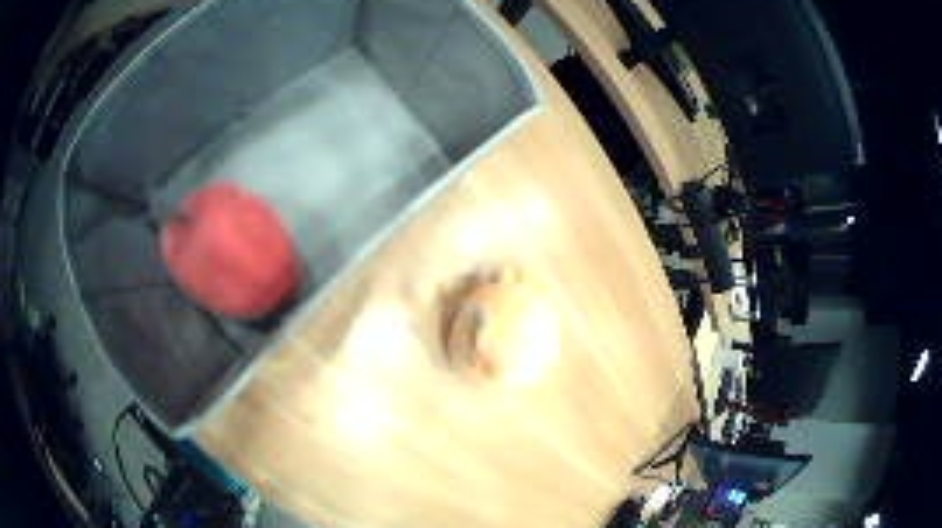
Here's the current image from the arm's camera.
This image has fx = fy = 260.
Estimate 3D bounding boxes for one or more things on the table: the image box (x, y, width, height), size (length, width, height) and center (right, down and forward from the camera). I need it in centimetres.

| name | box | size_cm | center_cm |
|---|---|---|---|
| beige round object | [445, 273, 115, 112] | [10.8, 9.7, 11.1] | [3.1, 6.0, 27.3] |

